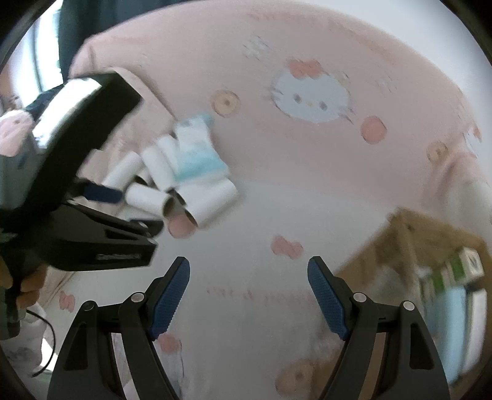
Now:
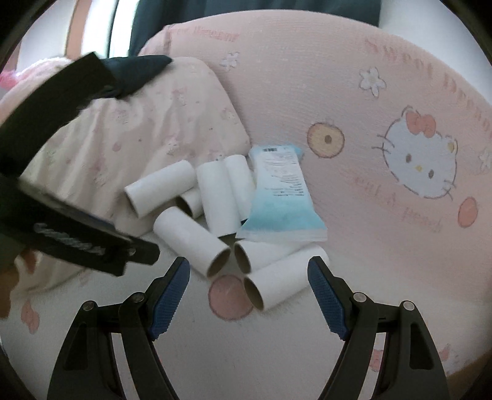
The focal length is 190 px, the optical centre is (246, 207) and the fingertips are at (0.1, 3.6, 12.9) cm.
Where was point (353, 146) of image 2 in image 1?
[248, 102]
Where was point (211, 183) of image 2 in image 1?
[152, 160]
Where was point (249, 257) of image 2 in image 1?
[183, 197]
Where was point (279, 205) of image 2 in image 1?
[194, 161]
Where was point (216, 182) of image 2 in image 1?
[155, 158]
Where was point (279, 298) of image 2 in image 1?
[206, 216]
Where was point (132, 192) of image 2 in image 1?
[107, 183]
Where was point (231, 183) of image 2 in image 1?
[165, 156]
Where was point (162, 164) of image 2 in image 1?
[119, 159]
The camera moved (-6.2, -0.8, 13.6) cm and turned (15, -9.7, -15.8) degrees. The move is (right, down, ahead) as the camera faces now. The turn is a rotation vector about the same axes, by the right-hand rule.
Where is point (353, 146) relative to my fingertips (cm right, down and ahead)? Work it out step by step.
Same point in image 1: (248, 102)
Lens distortion: too large to triangulate
Estimated depth ≈ 27.3 cm
Right of the camera ≈ 18.1 cm
Down from the camera ≈ -10.4 cm
Offset = (right, down, depth) - fingertips = (18.1, -10.4, 27.3) - (0.1, 3.6, 12.9) = (18.0, -14.0, 14.4) cm
Between the fingers? no
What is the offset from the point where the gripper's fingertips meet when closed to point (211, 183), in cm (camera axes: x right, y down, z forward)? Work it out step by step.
Same point in image 1: (152, 160)
Lens distortion: too large to triangulate
Estimated depth ≈ 23.8 cm
Right of the camera = (x - centre x) × depth / focal length = (211 - 246) × 23.8 / 190 = -4.4 cm
Down from the camera = (y - centre y) × depth / focal length = (183 - 207) × 23.8 / 190 = -3.0 cm
Offset = (right, down, depth) - fingertips = (-4.4, -3.0, 23.8) - (0.1, 3.6, 12.9) = (-4.5, -6.6, 10.9) cm
Between the fingers? no
